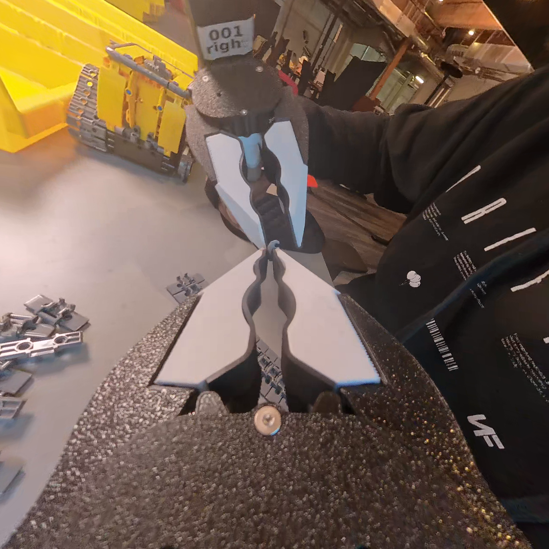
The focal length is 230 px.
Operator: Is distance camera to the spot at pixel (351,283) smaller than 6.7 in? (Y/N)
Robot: N
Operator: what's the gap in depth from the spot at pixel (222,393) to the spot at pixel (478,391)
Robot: About 4.6 in further away.
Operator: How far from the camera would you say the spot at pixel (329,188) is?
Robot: It's roughly 123.4 in from the lens.
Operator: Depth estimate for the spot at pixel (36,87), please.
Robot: About 12.9 in.
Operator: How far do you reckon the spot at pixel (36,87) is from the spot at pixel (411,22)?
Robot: Close to 282.3 in.
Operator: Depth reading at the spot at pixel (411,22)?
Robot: Its depth is about 182.9 in.
